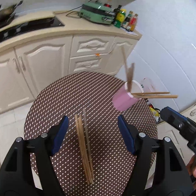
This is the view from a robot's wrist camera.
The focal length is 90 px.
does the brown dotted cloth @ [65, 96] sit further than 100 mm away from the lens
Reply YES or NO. YES.
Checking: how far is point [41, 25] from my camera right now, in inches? Approximately 15.3 in.
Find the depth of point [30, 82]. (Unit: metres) Approximately 0.618 m.
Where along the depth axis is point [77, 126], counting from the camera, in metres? Approximately 0.284 m.
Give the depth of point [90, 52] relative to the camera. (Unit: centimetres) Approximately 73.7 cm.
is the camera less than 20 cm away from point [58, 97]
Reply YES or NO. NO.
